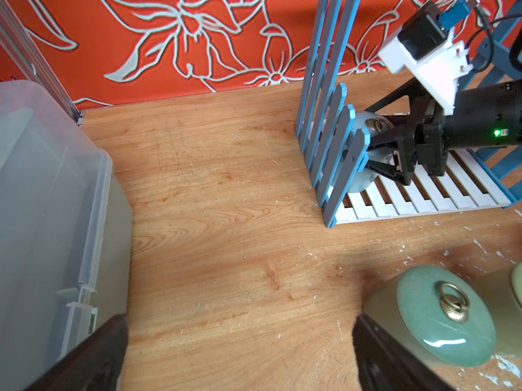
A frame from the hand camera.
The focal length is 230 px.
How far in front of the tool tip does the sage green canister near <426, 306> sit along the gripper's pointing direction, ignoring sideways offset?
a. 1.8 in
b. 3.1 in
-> b
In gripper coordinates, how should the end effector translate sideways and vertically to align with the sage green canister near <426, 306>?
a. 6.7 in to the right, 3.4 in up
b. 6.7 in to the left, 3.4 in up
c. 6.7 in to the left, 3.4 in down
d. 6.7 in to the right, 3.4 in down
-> d
